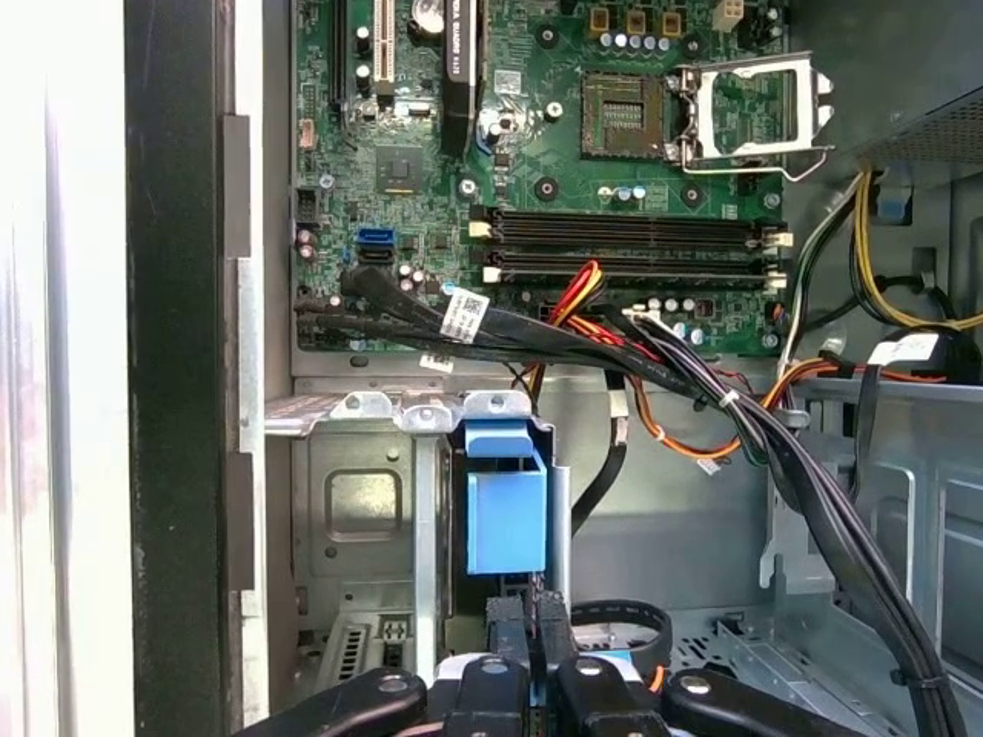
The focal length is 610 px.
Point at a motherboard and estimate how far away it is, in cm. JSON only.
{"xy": [486, 149], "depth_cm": 28.6}
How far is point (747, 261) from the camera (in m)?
0.30
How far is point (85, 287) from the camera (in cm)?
28.9
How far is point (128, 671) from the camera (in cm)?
13.2
